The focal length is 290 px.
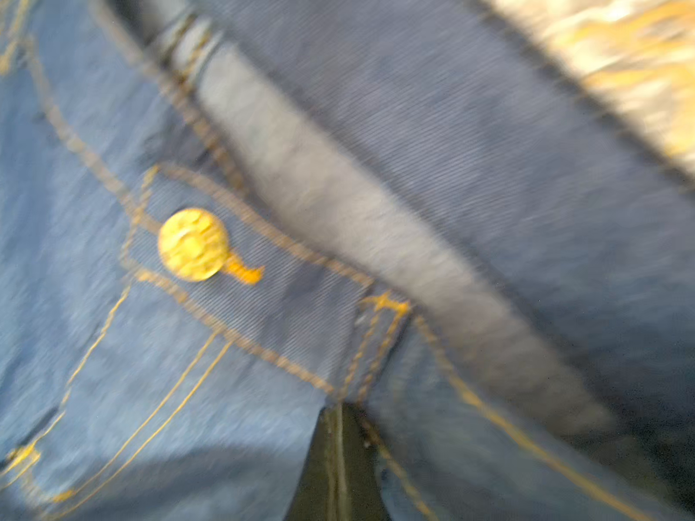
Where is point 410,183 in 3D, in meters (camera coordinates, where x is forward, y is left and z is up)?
(0.082, -0.017, 0.020)

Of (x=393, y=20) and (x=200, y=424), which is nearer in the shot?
(x=393, y=20)

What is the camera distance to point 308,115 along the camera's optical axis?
0.083 metres

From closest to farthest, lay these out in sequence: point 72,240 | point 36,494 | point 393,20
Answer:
point 393,20 → point 72,240 → point 36,494

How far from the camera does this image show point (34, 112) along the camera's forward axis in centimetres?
9.6

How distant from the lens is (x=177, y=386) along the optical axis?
0.348ft

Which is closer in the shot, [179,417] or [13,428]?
[179,417]

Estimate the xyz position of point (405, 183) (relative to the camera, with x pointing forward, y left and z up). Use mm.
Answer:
(82, -16, 20)

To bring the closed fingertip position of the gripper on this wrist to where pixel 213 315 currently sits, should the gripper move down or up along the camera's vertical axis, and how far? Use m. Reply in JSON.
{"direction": "up", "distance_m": 0.031}

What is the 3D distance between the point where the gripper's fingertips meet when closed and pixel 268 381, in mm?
24

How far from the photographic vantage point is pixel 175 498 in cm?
11.7

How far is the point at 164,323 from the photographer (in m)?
0.102

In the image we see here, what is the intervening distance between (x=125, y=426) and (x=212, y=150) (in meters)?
0.110

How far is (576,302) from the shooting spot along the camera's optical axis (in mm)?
80

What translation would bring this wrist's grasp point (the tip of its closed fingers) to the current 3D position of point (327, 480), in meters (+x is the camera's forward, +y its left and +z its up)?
(-0.030, -0.002, 0.003)

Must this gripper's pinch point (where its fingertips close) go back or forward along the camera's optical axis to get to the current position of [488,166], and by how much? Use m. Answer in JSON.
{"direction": "back", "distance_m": 0.018}

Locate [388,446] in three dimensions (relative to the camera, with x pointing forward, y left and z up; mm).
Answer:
(95, -13, -56)

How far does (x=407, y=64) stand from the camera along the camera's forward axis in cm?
7.5

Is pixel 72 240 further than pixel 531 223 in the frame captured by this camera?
Yes

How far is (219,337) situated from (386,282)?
6.0 centimetres

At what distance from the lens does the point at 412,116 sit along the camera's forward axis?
7.8 centimetres

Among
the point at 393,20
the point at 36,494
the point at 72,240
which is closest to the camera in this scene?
the point at 393,20

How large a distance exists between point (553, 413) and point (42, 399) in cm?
20.4

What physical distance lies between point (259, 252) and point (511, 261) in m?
0.072

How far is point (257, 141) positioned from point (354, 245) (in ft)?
0.139

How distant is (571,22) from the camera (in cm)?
6.7

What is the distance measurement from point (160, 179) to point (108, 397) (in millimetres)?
88
